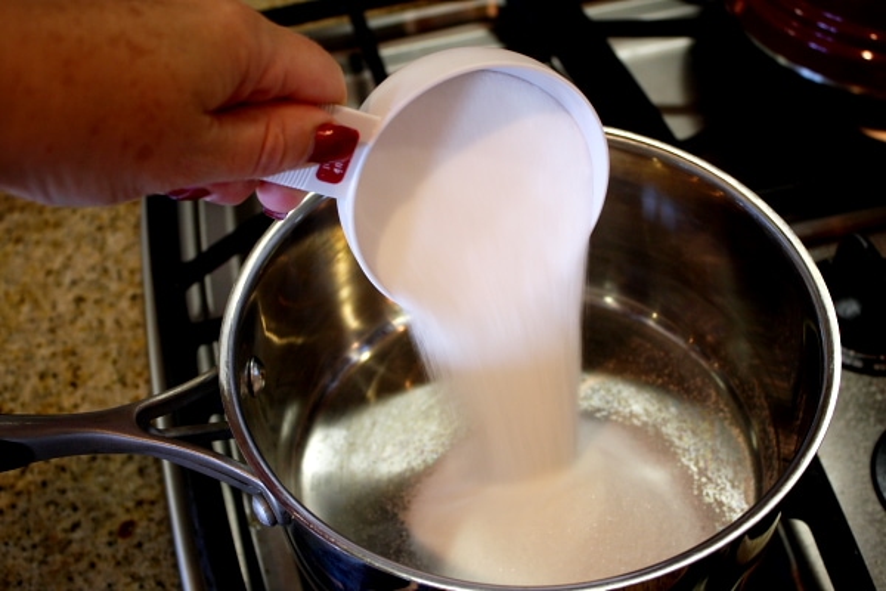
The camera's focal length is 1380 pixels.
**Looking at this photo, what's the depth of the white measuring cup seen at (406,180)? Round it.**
About 48 cm.

